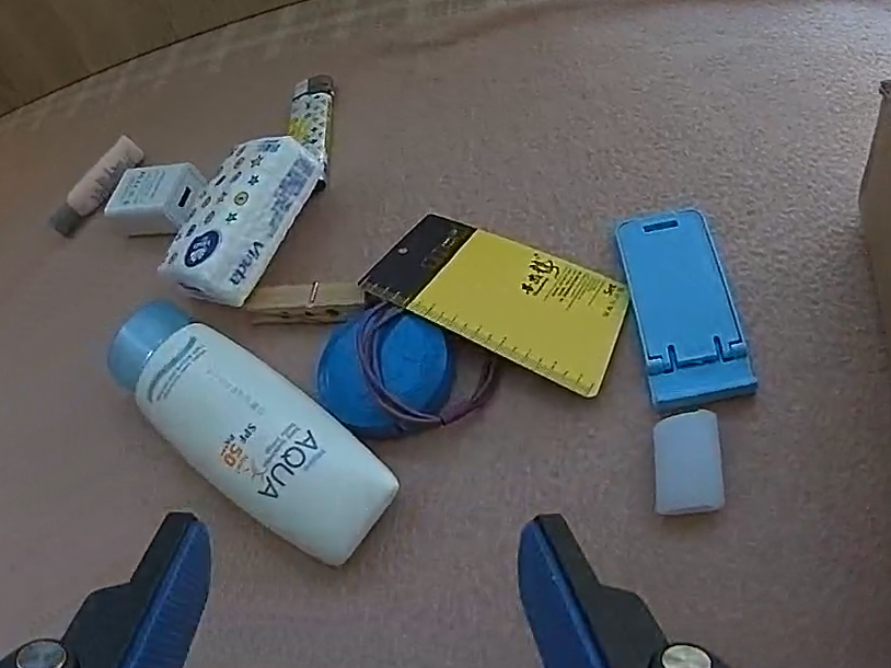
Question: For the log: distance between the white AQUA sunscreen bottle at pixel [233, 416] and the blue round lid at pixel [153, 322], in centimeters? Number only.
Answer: 6.8

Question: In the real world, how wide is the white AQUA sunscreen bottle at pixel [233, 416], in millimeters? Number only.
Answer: 46

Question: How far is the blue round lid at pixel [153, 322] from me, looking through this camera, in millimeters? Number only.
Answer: 278

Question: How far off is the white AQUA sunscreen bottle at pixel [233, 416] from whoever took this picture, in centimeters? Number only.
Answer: 23.9

